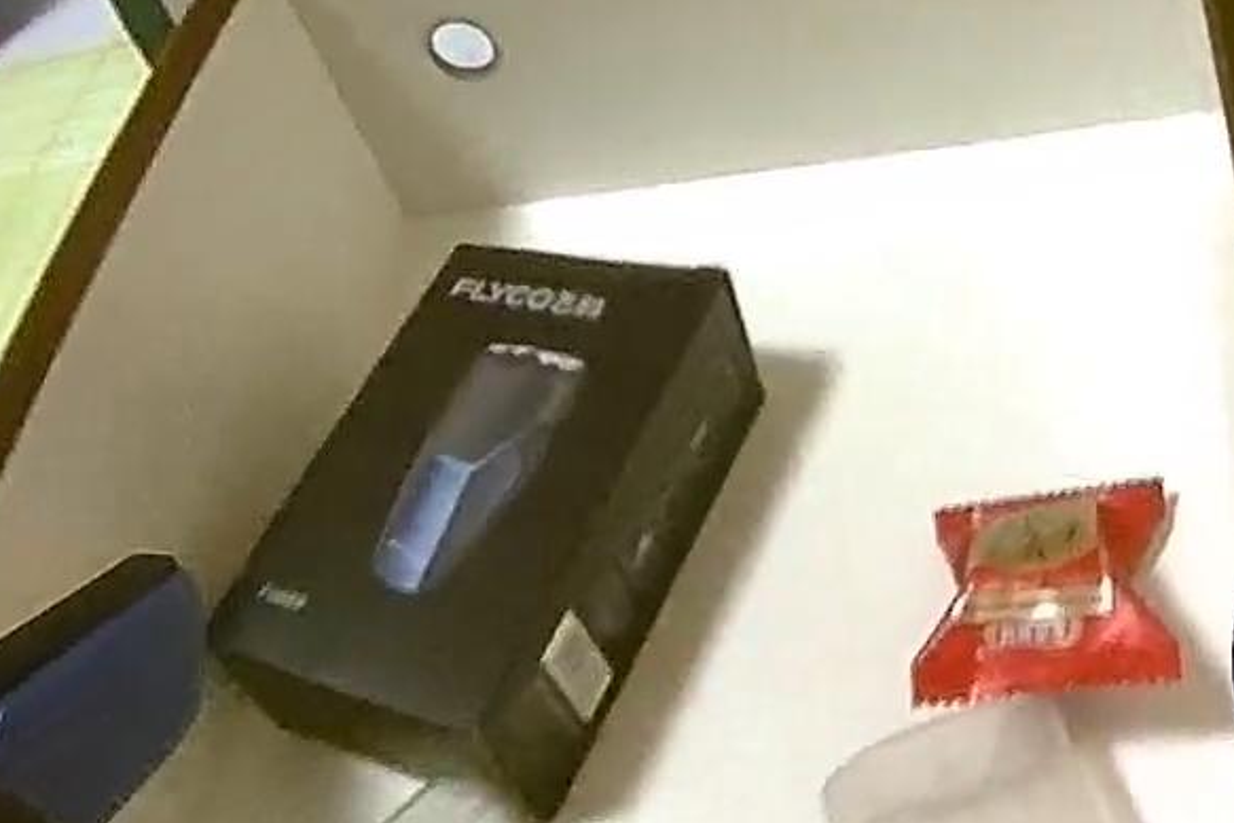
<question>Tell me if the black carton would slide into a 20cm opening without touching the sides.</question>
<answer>yep</answer>
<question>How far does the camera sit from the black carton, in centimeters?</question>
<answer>32.7</answer>
